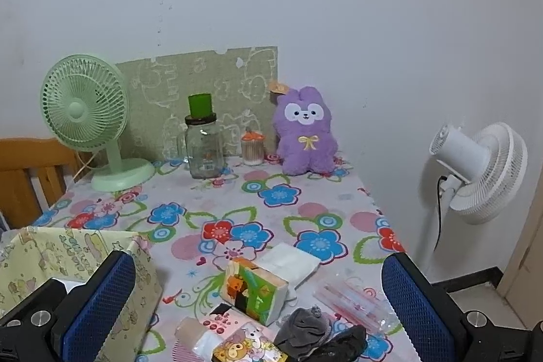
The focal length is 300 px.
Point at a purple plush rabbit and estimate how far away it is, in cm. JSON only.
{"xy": [305, 133], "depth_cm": 65.9}
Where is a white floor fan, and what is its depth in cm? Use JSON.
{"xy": [478, 171], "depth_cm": 61.3}
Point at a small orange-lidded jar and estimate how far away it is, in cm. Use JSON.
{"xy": [253, 147], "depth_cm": 71.7}
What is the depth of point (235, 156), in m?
0.796
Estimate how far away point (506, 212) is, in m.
0.903
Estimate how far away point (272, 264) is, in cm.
36.5
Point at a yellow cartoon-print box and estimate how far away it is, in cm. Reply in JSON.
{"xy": [129, 330], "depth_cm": 25.0}
